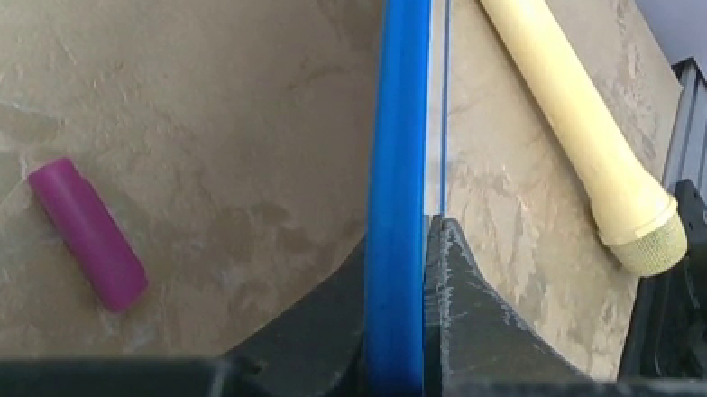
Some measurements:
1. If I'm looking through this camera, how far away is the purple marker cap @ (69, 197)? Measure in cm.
~17.9 cm.
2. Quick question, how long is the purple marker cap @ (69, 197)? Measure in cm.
~4.2 cm.
